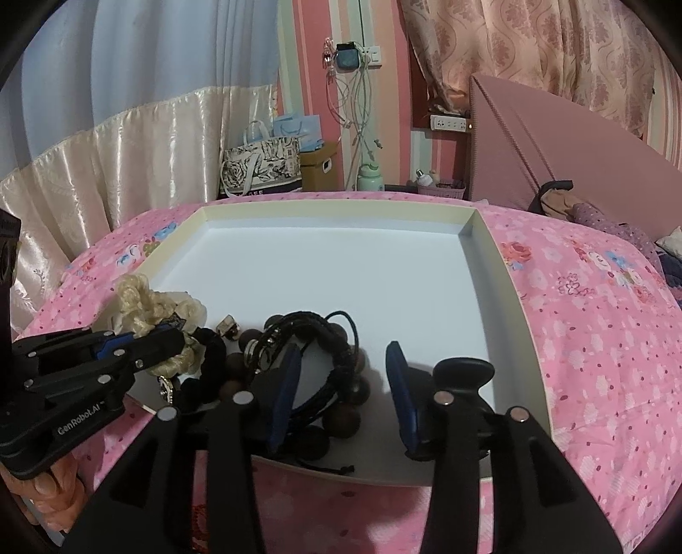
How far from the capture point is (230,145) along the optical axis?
670mm

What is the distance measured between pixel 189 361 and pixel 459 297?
0.20m

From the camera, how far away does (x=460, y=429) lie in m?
0.07

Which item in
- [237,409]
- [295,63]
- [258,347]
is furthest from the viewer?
[295,63]

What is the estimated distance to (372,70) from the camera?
782 millimetres

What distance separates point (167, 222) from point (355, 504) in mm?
445

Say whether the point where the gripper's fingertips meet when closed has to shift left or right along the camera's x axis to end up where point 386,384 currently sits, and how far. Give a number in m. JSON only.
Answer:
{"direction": "right", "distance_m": 0.027}

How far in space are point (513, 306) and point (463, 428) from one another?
0.413 ft

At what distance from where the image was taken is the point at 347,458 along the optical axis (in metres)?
0.12

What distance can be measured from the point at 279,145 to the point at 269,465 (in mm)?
802

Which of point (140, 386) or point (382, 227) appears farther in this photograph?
point (382, 227)

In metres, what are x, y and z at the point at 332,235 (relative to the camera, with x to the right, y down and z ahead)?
(-0.009, -0.047, 0.272)

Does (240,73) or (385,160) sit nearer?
(240,73)

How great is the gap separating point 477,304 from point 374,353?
3.61 inches

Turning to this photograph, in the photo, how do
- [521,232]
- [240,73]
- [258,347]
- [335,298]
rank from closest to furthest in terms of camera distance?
[258,347]
[335,298]
[521,232]
[240,73]

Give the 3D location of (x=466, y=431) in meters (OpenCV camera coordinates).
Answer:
(0.038, 0.046, 0.063)

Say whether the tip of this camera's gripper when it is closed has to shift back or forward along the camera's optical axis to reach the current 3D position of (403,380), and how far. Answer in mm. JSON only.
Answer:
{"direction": "back", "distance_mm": 36}

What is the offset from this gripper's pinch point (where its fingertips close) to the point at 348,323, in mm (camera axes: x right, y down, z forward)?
(4, -6, 61)

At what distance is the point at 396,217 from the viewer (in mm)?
269

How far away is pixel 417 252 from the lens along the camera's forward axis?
23.8 centimetres

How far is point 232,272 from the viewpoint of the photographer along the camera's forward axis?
0.25m

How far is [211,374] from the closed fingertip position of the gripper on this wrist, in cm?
8.2

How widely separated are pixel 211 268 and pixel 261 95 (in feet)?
3.17

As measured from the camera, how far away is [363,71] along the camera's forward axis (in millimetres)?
789

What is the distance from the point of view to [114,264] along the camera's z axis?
0.29 metres

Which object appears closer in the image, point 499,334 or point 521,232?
point 499,334

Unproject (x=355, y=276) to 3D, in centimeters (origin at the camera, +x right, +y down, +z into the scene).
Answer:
(1.2, -0.4, 22.5)
